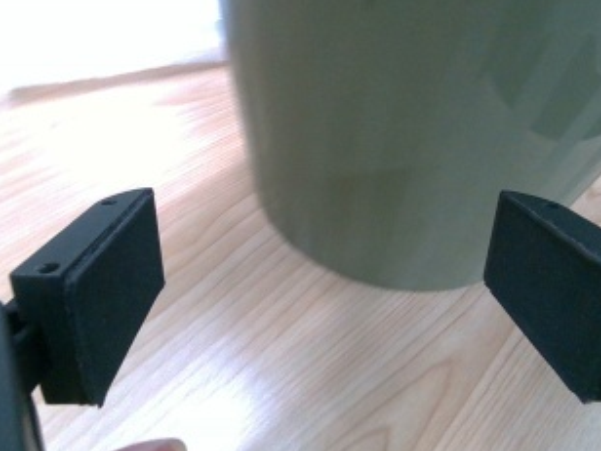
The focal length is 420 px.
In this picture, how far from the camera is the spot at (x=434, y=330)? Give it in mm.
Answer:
about 183 millimeters
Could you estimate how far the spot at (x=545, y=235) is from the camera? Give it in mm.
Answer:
about 85 millimeters
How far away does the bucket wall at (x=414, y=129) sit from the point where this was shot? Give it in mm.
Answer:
about 121 millimeters
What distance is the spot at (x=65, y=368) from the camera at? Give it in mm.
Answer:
about 71 millimeters
